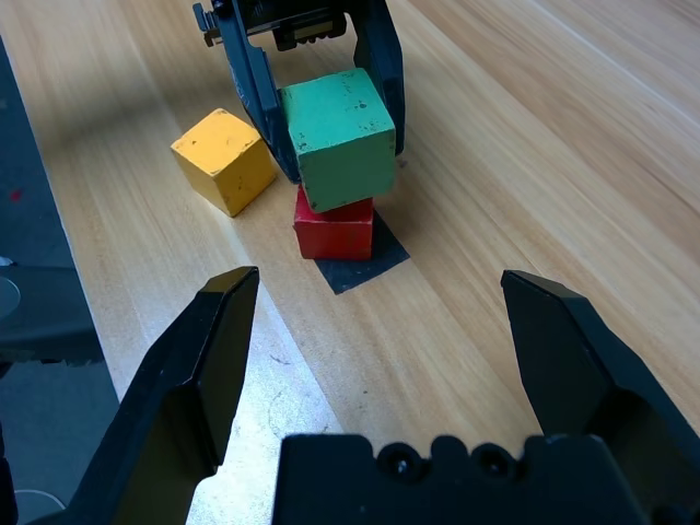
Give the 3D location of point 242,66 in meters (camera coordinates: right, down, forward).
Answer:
(-0.043, -0.082, 0.179)

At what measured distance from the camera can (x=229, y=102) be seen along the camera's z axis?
12.31 inches

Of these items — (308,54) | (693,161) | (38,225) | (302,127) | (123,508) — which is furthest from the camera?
(38,225)

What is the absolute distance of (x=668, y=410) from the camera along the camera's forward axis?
0.073m

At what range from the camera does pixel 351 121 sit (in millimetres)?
182

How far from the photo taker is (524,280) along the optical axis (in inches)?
4.64

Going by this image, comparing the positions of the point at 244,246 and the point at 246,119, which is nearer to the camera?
the point at 244,246

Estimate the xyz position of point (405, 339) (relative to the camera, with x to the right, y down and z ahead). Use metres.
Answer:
(0.031, 0.040, 0.222)

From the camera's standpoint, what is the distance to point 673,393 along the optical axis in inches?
7.87

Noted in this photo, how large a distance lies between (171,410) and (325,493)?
3.5 centimetres

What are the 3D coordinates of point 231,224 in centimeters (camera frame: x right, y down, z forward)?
(-6.8, -2.3, 26.2)

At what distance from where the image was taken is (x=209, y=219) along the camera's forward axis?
10.40 inches

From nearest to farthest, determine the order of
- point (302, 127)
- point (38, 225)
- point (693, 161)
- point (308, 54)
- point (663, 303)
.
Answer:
point (302, 127) → point (663, 303) → point (693, 161) → point (308, 54) → point (38, 225)

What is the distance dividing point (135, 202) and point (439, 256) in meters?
0.192

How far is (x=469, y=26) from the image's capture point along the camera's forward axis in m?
0.339

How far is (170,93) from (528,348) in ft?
1.021

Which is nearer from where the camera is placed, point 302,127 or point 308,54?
point 302,127

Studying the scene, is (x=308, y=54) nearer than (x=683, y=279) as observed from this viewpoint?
No

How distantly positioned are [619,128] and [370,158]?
20.0 cm

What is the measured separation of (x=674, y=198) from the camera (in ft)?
0.829

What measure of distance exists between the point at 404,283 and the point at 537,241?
0.082 metres

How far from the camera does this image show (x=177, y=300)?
0.783 feet

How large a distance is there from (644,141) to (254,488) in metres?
0.306
